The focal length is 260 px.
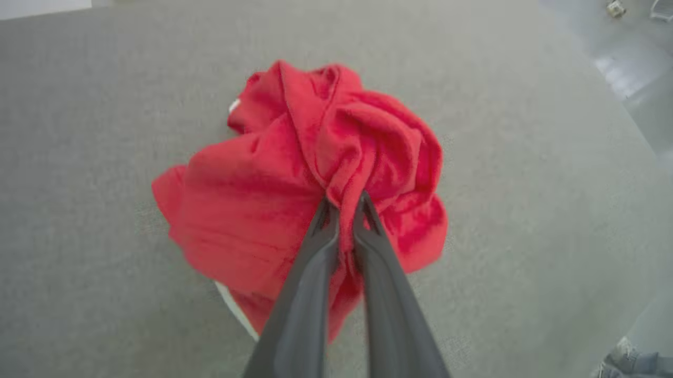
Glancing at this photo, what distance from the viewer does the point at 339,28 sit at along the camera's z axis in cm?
26.6

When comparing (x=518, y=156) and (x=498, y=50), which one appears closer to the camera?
(x=518, y=156)

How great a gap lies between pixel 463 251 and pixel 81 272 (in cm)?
26.1

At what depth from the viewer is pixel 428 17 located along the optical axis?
31.8cm

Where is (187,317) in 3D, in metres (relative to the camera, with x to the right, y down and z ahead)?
(-0.087, 0.082, 0.147)

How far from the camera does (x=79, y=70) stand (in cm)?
17.9

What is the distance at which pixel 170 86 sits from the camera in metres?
0.192

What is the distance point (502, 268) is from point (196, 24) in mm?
340

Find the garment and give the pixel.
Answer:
(274, 209)

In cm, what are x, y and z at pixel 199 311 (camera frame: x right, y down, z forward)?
(-8.1, 8.0, 14.9)

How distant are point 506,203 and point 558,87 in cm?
22.6

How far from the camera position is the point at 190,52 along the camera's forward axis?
0.681 feet

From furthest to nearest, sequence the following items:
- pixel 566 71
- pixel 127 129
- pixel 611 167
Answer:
pixel 566 71 → pixel 611 167 → pixel 127 129

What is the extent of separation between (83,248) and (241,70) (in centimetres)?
16.3

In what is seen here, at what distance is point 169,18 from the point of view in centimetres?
21.8

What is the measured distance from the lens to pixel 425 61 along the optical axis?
279 mm

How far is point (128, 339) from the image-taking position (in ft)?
0.445

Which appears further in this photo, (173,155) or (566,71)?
(566,71)
